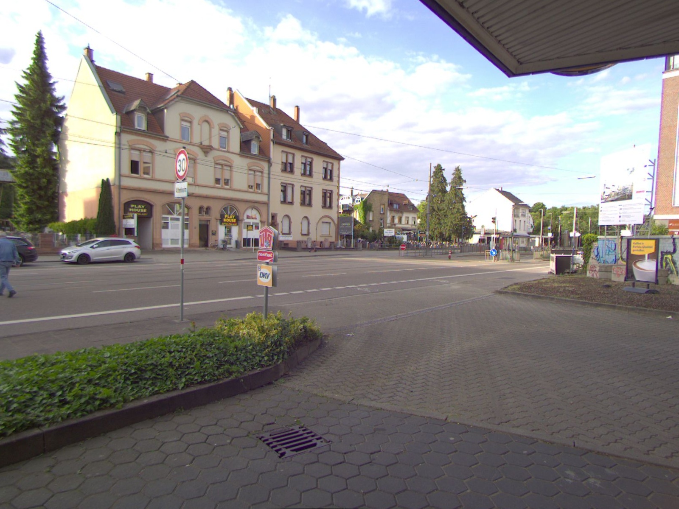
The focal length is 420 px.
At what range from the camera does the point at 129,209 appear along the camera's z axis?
3307 centimetres

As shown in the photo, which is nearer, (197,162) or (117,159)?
(117,159)

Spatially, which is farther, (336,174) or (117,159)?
(336,174)

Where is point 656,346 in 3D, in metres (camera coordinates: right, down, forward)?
(4.69, 1.31, 6.40)

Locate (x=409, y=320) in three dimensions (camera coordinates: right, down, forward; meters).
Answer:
(1.46, 1.35, 8.90)

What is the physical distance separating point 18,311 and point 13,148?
3818cm

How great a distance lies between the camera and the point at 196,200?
37.5m

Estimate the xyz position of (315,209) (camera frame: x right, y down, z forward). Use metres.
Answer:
(-3.03, -5.29, 50.59)

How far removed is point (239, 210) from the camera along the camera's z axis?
41543 mm

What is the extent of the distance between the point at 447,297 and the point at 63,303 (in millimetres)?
10148

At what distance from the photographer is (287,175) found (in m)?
46.6

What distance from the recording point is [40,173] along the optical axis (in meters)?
38.2

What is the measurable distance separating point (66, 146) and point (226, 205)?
1516cm

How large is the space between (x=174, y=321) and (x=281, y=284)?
6.74 meters

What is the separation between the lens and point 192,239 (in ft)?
123

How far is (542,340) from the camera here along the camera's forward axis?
6.94 m

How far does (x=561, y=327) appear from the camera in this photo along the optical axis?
803cm

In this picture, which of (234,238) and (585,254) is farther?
(234,238)

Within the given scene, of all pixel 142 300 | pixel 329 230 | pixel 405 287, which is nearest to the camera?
pixel 142 300

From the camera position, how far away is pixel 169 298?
433 inches

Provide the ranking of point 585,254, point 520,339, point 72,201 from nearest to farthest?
point 520,339 < point 585,254 < point 72,201

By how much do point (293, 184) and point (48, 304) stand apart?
3892 cm

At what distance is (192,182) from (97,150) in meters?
7.72
